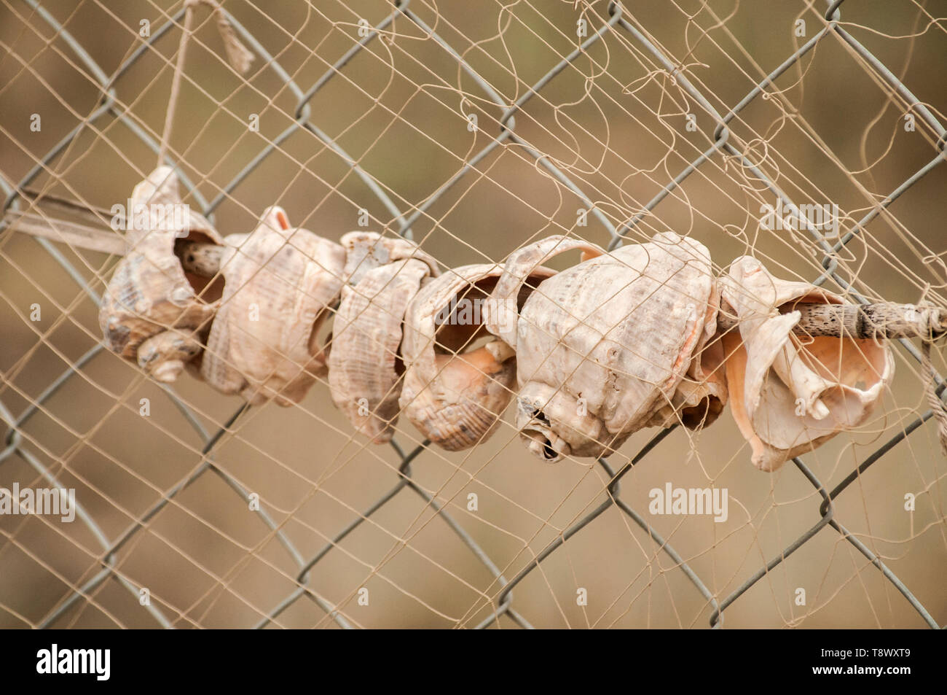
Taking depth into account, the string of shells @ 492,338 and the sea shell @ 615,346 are 5.8 cm apart.
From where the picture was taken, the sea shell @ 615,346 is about 42.6 cm away.
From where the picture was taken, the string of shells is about 47.0 cm away.
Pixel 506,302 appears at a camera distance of 44.5 cm.
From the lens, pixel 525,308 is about 44.2 cm away.
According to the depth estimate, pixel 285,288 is 48.4 cm from the camera.
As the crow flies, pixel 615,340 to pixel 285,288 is 12.7 cm.
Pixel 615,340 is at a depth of 42.6 cm.
